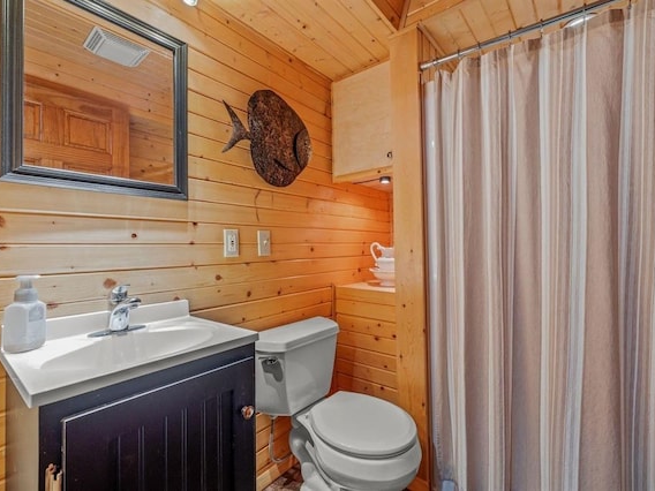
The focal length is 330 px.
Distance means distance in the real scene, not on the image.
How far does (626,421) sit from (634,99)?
40.8 inches

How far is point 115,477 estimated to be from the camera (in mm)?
727

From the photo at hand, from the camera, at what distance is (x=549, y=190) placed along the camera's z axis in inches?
46.9

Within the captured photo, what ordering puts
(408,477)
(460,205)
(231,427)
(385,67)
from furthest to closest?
(385,67), (460,205), (408,477), (231,427)

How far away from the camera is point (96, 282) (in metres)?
1.11

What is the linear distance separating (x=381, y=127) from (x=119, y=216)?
4.31ft

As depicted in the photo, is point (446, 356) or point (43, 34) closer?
point (43, 34)

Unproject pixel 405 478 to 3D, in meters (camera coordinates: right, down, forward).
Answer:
(0.27, 0.81, 1.15)

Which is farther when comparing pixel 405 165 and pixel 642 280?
pixel 405 165

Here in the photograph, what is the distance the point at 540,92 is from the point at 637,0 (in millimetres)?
355

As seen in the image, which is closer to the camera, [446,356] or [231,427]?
[231,427]

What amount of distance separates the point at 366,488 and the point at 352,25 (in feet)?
6.36

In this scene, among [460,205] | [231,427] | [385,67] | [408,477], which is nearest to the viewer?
[231,427]

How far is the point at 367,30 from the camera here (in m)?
1.64

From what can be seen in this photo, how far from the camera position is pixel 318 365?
1580 mm

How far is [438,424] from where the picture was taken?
1.46 m

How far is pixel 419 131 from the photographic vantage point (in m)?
1.50

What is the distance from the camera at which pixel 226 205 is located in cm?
149

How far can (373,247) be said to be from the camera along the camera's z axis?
83.8 inches

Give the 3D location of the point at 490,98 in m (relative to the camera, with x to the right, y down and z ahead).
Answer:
(0.65, -0.58, 1.31)

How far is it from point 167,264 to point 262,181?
0.60 metres

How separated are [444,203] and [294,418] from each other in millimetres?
1169

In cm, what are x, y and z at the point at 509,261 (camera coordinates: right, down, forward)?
(72, 6, 130)
